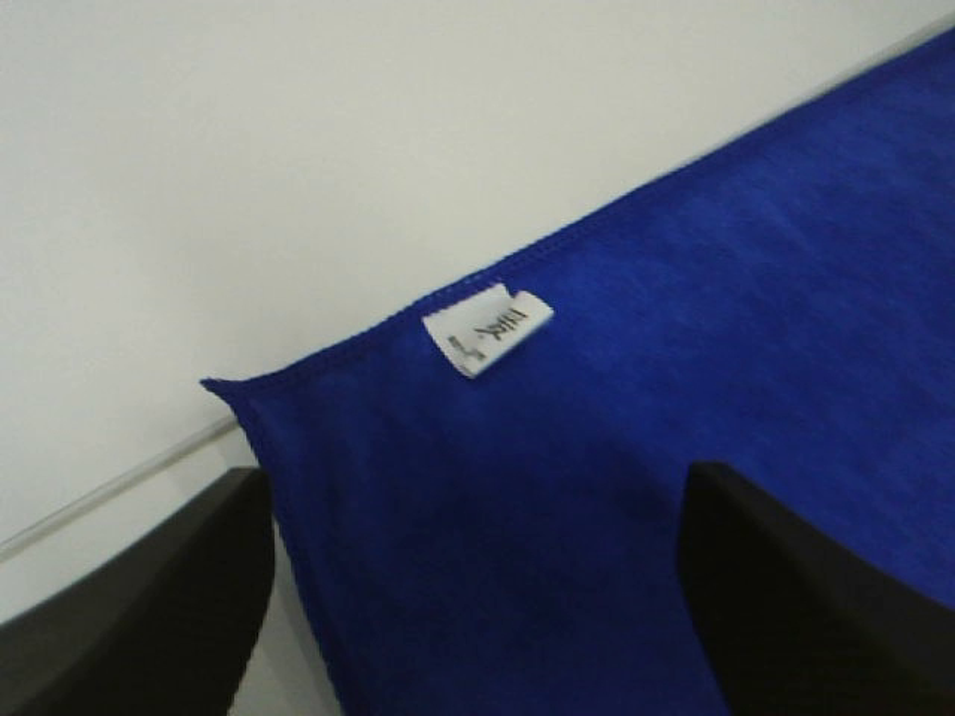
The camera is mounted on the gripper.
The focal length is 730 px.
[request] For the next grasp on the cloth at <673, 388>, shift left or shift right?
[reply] right
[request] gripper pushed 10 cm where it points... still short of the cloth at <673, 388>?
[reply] no
